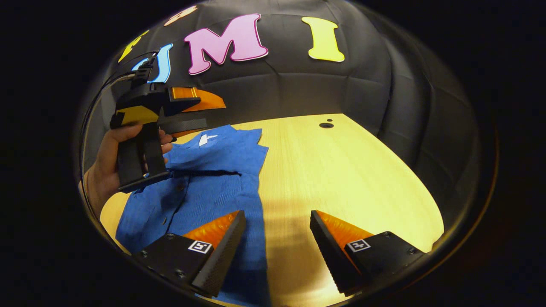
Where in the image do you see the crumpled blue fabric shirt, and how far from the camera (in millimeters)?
[213, 179], 272 millimeters

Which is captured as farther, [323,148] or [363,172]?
[323,148]

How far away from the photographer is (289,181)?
25.2 centimetres

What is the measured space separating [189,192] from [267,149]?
0.230 m

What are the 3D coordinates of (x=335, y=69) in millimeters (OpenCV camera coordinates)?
(253, -410, 408)

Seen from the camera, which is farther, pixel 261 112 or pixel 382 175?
pixel 261 112

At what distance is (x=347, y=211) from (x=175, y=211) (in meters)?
0.304

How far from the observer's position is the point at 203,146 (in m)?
0.466

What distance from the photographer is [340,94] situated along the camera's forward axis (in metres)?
0.498

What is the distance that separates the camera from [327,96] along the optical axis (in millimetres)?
512

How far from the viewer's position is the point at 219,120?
1.963 feet

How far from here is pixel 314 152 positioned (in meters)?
0.326

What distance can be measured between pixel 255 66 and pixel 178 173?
49.6cm

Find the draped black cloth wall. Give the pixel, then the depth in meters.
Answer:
(298,91), 0.504 meters

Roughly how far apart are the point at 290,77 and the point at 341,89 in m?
0.234

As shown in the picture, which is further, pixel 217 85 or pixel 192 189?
pixel 217 85

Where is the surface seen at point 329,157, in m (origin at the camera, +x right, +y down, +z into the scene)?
(0.129, 0.001, 0.299)

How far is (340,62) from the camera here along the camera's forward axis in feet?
1.245

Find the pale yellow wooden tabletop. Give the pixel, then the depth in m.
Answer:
[349,171], 0.249 m

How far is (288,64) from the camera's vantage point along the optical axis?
0.409m
